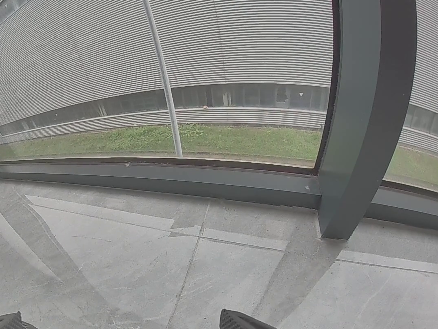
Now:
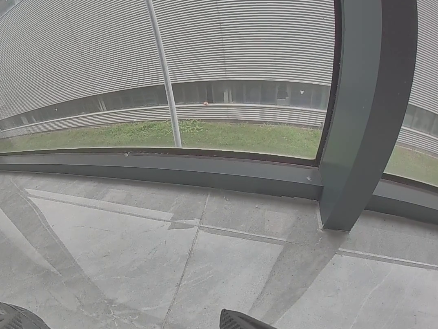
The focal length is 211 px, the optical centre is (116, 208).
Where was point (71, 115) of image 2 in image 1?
[72, 125]
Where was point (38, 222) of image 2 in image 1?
[41, 232]
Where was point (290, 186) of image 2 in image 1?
[289, 196]
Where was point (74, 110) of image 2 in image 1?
[74, 120]
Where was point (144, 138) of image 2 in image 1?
[144, 149]
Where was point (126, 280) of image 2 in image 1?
[127, 290]
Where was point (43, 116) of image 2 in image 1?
[43, 121]
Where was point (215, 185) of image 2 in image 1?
[214, 196]
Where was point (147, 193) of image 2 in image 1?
[148, 203]
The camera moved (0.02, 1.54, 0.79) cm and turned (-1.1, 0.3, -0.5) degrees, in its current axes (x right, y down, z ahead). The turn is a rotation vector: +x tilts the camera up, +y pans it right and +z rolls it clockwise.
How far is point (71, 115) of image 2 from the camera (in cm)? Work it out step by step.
Match in image 1: (72, 125)
Lens distortion: too large to triangulate
Depth by eye ≈ 61.1 cm
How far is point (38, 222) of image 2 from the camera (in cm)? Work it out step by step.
Match in image 1: (41, 232)
Lens distortion: small
Without the rotation = (41, 232) rotated by (1.1, -0.3, 0.5) degrees = (40, 227)
Shift in y = 227 - 222 = 5 px, too small to triangulate
Depth by eye ≈ 57.4 cm
